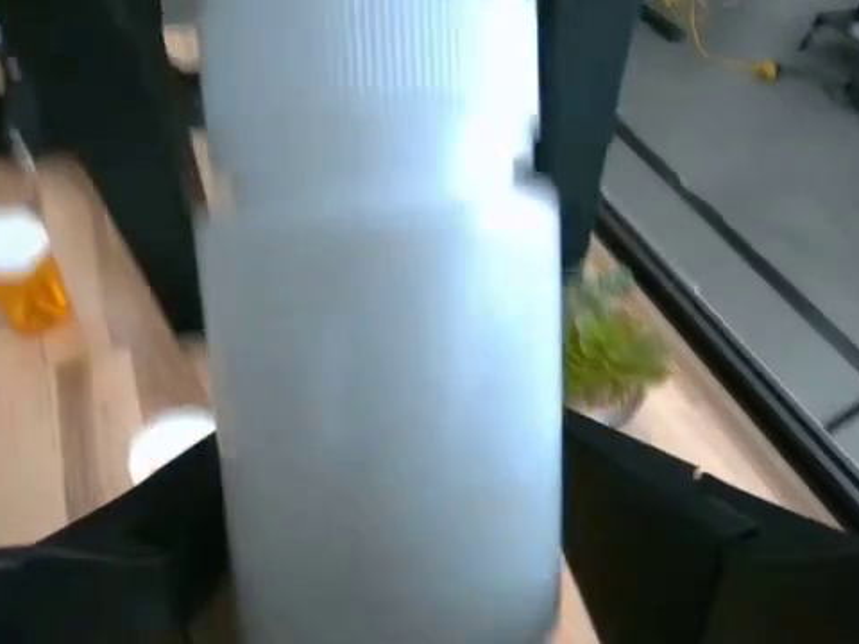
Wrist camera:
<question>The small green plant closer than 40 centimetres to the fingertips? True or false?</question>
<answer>True.</answer>
